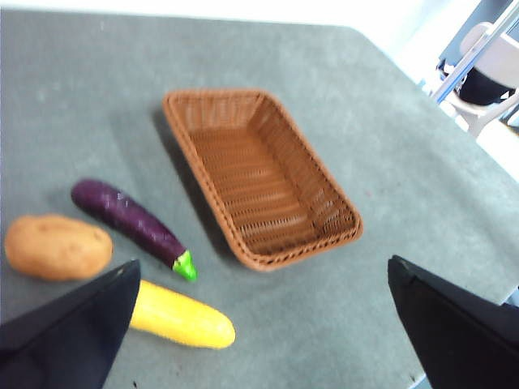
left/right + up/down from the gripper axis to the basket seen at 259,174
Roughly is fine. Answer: Left: 1 centimetre, then down: 10 centimetres
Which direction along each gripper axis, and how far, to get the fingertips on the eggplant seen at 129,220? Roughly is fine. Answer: Left: 15 centimetres, then down: 9 centimetres, then forward: 25 centimetres
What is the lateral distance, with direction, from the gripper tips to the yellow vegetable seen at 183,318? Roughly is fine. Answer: Left: 8 centimetres
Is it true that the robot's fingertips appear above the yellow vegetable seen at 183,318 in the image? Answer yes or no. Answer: Yes
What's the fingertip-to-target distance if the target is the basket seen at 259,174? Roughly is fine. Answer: 43 centimetres
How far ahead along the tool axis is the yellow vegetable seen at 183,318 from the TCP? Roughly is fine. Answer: 17 centimetres
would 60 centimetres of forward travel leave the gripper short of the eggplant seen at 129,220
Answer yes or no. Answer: No
